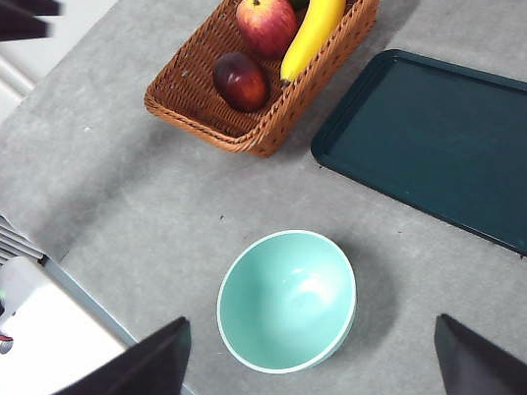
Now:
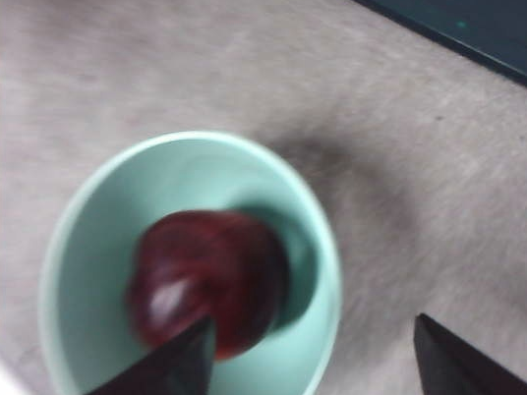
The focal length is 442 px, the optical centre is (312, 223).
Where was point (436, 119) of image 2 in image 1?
[398, 232]
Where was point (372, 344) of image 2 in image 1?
[371, 339]
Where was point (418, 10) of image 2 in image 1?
[388, 186]
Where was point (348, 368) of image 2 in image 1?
[359, 353]
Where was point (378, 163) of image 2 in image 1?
[372, 252]
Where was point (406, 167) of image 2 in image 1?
[385, 254]
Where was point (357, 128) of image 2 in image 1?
[361, 237]
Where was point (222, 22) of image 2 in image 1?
[295, 191]
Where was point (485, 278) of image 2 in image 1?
[424, 303]
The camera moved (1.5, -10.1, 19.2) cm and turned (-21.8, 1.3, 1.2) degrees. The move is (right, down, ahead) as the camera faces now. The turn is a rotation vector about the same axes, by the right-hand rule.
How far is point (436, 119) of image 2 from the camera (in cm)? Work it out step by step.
In image 1: (398, 232)
Lens distortion: small
Without the rotation = (398, 232) rotated by (21.8, -1.3, -1.2) degrees = (391, 55)
Shift in y = 55 − 119 = -64 px
Pixels from centre = 55 − 223 = -168 px
Depth = (focal length × move down − pixels from centre × move ahead) ÷ shift = (442 × (-10.1) − (-168) × 19.2) ÷ (-64) = (-4464.2 − (-3225.6)) ÷ (-64) = -1238.6 ÷ (-64) = 19.4 cm
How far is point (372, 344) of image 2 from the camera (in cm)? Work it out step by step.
In image 1: (371, 339)
Lens distortion: small
Without the rotation = (371, 339) rotated by (21.8, -1.3, -1.2) degrees = (360, 167)
Shift in y = 167 − 344 = -177 px
Pixels from centre = 167 − 223 = -56 px
Depth = (focal length × move down − pixels from centre × move ahead) ÷ shift = (442 × (-10.1) − (-56) × 19.2) ÷ (-177) = (-4464.2 − (-1075.2)) ÷ (-177) = -3389 ÷ (-177) = 19.1 cm
